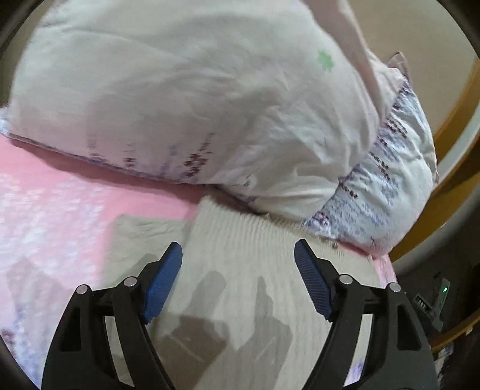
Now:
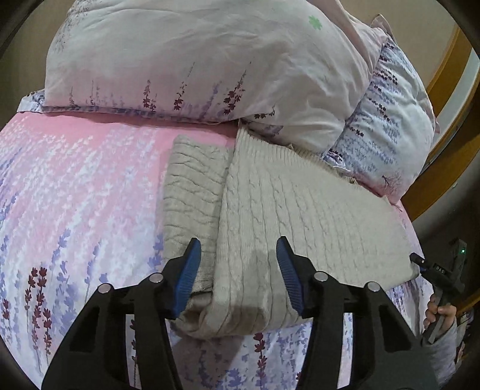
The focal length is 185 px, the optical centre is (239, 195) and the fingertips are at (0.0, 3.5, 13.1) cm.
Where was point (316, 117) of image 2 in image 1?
[303, 186]
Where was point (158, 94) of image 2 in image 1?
[107, 150]
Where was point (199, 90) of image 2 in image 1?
[153, 149]
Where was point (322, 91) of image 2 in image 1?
[318, 159]
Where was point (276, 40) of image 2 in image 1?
[262, 86]
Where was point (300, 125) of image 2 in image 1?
[280, 197]
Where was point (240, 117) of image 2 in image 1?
[205, 183]
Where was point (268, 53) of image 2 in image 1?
[248, 105]
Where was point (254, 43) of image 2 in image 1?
[229, 90]
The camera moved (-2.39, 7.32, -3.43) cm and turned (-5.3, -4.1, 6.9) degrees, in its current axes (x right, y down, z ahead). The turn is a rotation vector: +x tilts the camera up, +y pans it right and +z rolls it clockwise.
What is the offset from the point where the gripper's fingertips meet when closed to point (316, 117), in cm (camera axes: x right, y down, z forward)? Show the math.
Same point in image 1: (303, 186)
Lens distortion: too large to triangulate
Depth by eye ≈ 23.2 cm
Right of the camera ≈ 11.0 cm
Down from the camera ≈ -11.2 cm
From the fingertips = (right, down, depth) - fingertips = (11.0, -11.2, 23.2) - (0.0, 3.5, 13.1) = (11.0, -14.7, 10.1) cm
Between the fingers? no
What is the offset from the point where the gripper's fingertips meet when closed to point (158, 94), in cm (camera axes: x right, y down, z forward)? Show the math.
Same point in image 1: (107, 150)
Lens distortion: too large to triangulate
Depth by eye ≈ 16.9 cm
Right of the camera ≈ -8.9 cm
Down from the camera ≈ -11.2 cm
From the fingertips = (right, down, depth) - fingertips = (-8.9, -11.2, 16.9) - (0.0, 3.5, 13.1) = (-8.9, -14.7, 3.8) cm
Between the fingers? no
